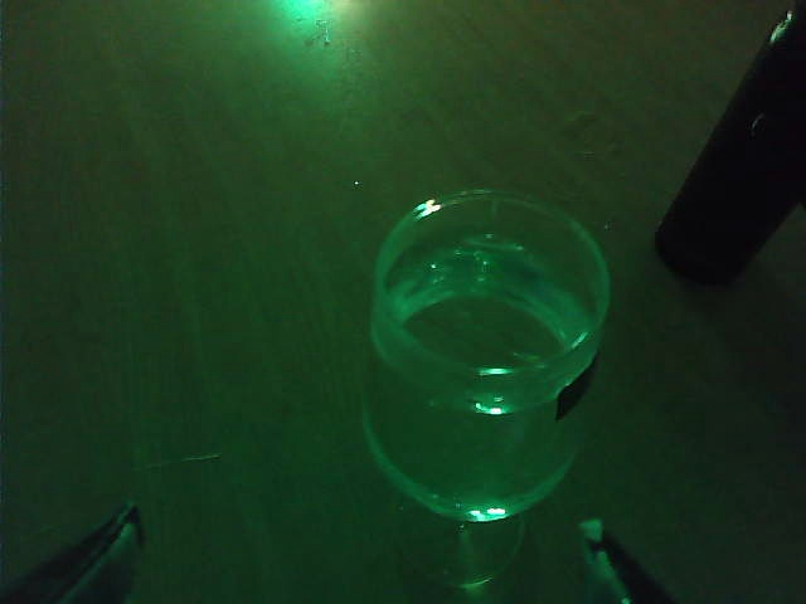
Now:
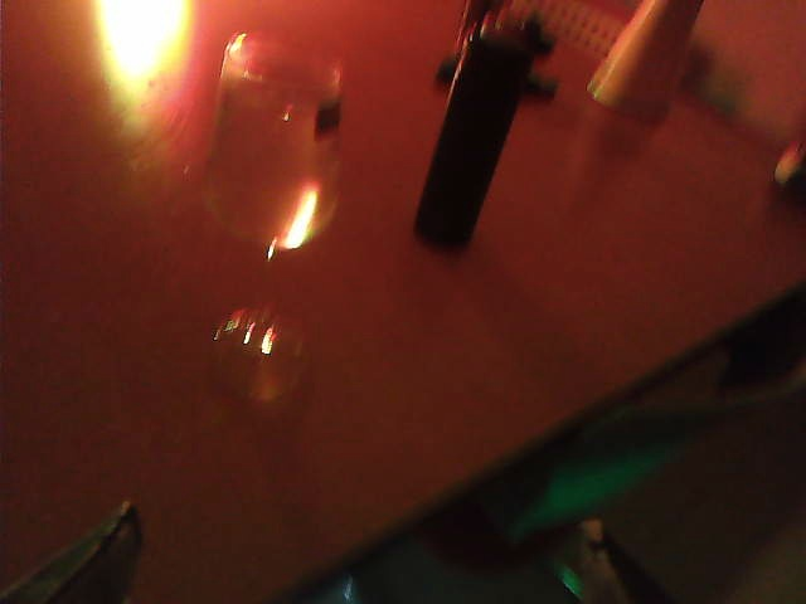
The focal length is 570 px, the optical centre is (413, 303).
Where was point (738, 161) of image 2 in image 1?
out of view
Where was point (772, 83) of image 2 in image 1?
out of view
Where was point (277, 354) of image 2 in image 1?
hidden
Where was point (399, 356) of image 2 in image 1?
[651, 513]
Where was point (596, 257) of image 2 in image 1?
out of view
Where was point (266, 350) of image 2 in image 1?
hidden
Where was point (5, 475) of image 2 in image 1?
out of view
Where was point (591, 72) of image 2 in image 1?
out of view
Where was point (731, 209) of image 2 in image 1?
out of view
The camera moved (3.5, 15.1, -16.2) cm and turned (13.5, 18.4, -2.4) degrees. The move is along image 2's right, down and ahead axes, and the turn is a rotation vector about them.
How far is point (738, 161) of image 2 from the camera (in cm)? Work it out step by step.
Match in image 1: out of view, so can't triangulate
Estimated depth ≈ 100.0 cm
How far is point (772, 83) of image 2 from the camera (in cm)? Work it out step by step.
Match in image 1: out of view, so can't triangulate
Estimated depth ≈ 147.7 cm
